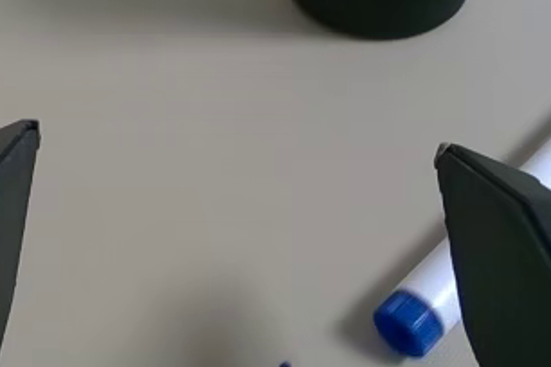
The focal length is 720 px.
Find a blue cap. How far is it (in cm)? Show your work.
Location: (411, 326)
Endpoints: (385, 302), (431, 348)
Apparent size = √((431 - 385)² + (348 - 302)²) = 65 px
Real size ≈ 1.3 cm
Distance from the camera = focal length × real size / apparent size = 720 × 1.3 / 65 = 14.4 cm
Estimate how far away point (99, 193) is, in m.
0.20
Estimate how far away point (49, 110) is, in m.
0.23
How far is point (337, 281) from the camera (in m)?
0.17
